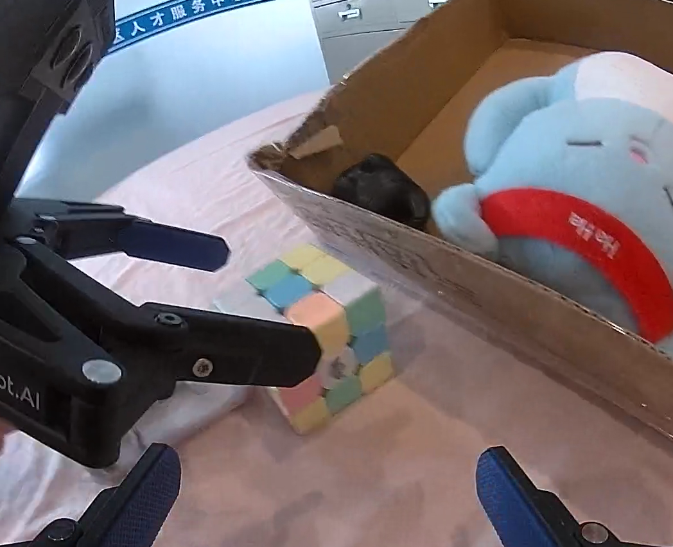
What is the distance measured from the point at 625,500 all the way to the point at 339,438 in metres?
0.124

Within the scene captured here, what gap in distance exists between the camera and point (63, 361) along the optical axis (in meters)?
0.066

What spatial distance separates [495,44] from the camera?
1.118 ft

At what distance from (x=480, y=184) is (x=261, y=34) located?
4.868 ft

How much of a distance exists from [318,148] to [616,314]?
0.649 ft

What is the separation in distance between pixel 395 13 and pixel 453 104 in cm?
104.2

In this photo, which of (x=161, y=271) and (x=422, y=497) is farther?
(x=161, y=271)

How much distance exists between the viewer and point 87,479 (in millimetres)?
158

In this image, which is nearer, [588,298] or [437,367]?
[588,298]

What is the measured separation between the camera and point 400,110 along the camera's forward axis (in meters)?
0.289

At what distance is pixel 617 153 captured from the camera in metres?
0.112

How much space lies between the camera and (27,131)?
10.6 centimetres

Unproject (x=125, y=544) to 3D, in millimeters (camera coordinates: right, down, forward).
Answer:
(-47, 58, 63)

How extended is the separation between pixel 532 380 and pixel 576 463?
4.5 cm

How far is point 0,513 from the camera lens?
0.142 meters

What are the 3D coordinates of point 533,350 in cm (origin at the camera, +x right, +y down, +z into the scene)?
(8.8, 3.1, 15.9)

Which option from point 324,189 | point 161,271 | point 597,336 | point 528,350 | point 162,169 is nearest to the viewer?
point 597,336

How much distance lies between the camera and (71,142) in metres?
1.083

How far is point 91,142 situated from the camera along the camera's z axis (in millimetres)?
1140

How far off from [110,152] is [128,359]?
1.432 m

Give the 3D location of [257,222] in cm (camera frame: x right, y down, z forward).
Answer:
(-6.8, -4.5, 33.9)

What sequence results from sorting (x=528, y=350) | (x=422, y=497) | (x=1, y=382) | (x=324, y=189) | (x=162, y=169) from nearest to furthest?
(x=1, y=382)
(x=422, y=497)
(x=528, y=350)
(x=324, y=189)
(x=162, y=169)

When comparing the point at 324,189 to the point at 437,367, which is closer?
the point at 437,367
